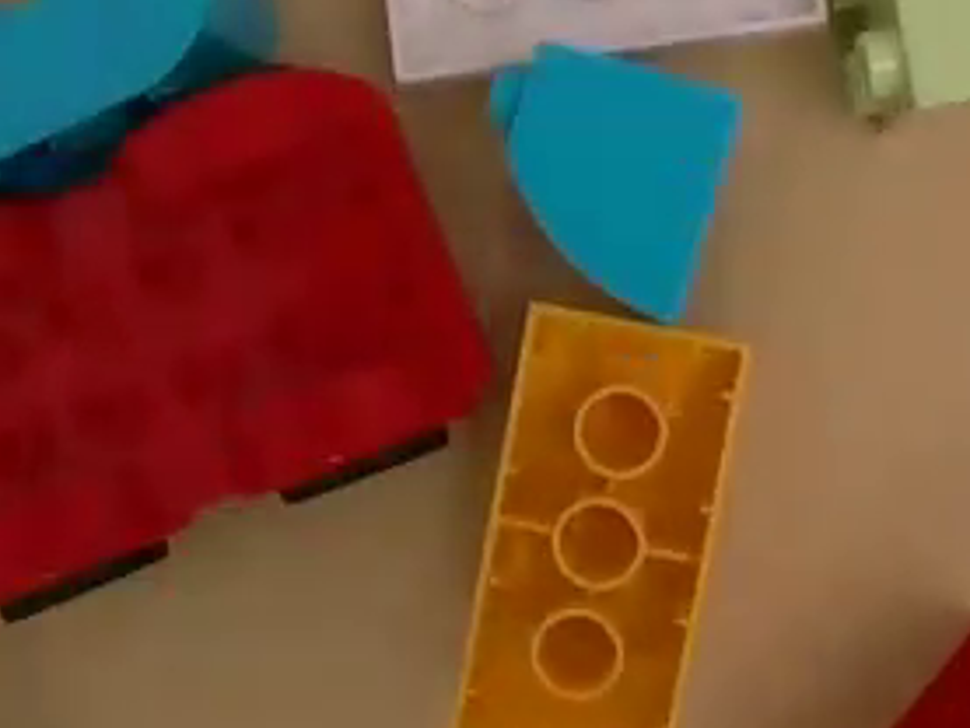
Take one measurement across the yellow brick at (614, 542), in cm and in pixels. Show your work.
Actual size ≈ 3.3 cm
Opposite edges: (486, 517), (710, 562)
Size in pixels = √((710 - 486)² + (562 - 517)²) = 228 px
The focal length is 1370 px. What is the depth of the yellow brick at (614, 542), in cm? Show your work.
Depth = focal length × actual size / size in pixels = 1370 × 3.3 / 228 = 19.8 cm
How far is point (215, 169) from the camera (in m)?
0.196
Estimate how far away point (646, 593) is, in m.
0.199
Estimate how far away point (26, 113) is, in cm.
19.9
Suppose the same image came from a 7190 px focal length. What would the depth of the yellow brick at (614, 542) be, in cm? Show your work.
Depth = focal length × actual size / size in pixels = 7190 × 3.3 / 228 = 104.1 cm
